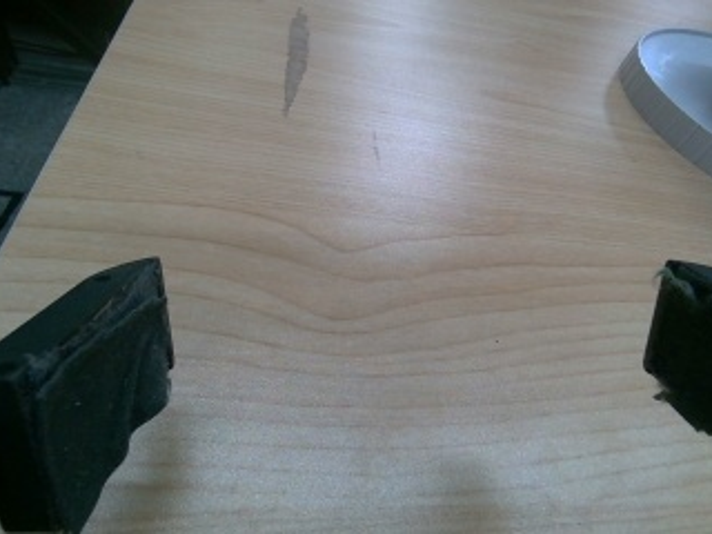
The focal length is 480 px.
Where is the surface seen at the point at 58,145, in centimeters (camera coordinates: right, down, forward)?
(-9.4, -3.8, 15.2)

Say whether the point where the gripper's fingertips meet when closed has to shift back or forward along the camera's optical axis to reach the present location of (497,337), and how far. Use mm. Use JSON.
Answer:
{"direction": "forward", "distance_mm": 28}

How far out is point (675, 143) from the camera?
0.233 metres

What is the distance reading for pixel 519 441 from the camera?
12.0 cm

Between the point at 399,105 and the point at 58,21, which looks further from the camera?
the point at 58,21

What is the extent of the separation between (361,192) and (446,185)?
1.33 inches

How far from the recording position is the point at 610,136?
227 millimetres

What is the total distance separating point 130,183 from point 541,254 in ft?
0.445

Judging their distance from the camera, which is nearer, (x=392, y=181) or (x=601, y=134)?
(x=392, y=181)

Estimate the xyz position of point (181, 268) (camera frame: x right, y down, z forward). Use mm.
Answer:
(-48, 0, 132)

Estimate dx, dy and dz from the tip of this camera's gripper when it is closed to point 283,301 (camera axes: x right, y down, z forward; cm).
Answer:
(-3.0, 0.7, 2.0)

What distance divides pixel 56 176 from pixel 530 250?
0.499 ft

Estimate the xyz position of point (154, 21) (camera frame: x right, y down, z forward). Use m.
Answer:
(-0.087, -0.107, 0.209)

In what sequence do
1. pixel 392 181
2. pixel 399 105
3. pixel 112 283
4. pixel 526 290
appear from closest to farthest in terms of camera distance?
pixel 112 283
pixel 526 290
pixel 392 181
pixel 399 105

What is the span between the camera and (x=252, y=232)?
145mm

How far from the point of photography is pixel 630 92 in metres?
0.258

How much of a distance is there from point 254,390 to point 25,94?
1167 millimetres

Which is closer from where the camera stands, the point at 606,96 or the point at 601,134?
the point at 601,134

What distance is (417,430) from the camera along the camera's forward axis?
11.7 cm

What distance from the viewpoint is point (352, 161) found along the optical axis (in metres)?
0.176

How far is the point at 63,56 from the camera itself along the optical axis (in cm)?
105.2

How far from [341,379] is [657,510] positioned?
8.3cm

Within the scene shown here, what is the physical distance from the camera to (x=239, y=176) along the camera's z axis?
0.159 meters

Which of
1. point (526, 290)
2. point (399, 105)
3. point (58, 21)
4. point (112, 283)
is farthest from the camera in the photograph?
point (58, 21)

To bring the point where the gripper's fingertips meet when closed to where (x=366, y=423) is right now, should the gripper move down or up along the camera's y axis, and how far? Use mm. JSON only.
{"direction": "down", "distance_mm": 35}

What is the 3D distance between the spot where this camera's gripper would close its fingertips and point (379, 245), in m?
0.042

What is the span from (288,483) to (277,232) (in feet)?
0.238
